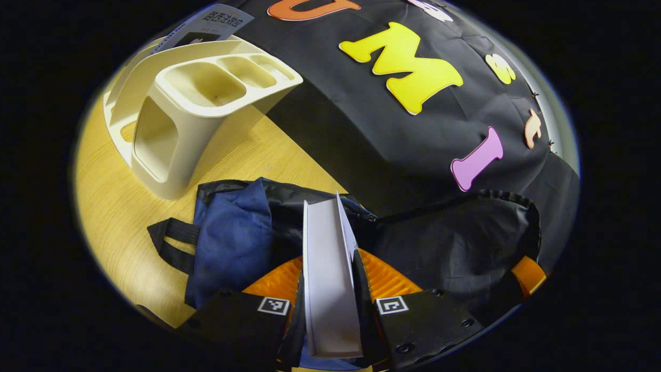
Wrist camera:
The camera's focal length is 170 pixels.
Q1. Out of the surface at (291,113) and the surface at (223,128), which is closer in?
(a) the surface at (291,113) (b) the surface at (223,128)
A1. b

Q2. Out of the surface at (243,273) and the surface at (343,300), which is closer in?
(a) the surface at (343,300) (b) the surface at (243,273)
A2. a

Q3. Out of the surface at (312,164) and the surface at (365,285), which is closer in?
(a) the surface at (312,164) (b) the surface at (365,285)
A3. b

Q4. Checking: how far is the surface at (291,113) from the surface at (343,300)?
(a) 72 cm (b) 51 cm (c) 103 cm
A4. b

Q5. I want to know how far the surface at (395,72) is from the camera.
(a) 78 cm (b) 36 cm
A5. b

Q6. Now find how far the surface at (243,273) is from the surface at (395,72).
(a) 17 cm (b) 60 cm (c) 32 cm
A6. b

